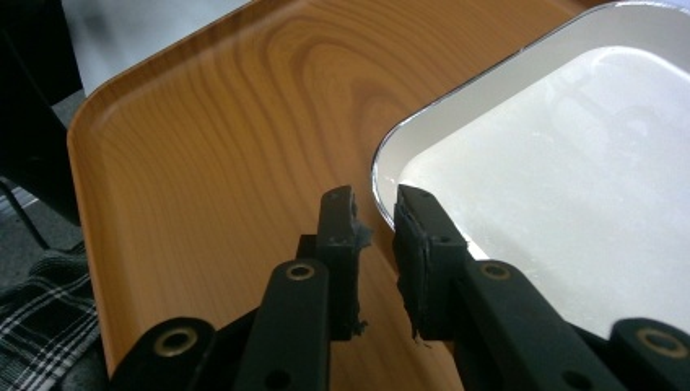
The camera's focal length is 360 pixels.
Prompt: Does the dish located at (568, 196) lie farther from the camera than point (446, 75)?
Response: No.

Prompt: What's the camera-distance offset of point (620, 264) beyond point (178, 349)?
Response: Approx. 6.9cm.

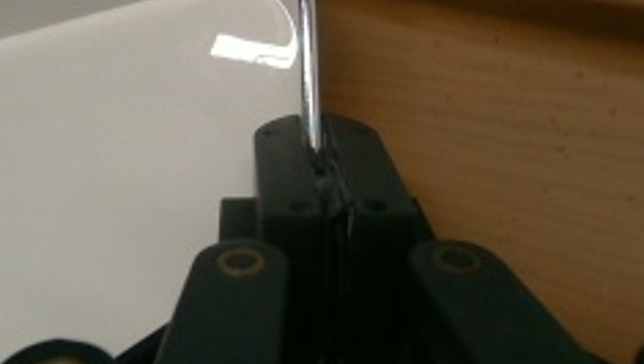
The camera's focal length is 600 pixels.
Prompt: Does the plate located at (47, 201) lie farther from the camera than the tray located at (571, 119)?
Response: Yes.

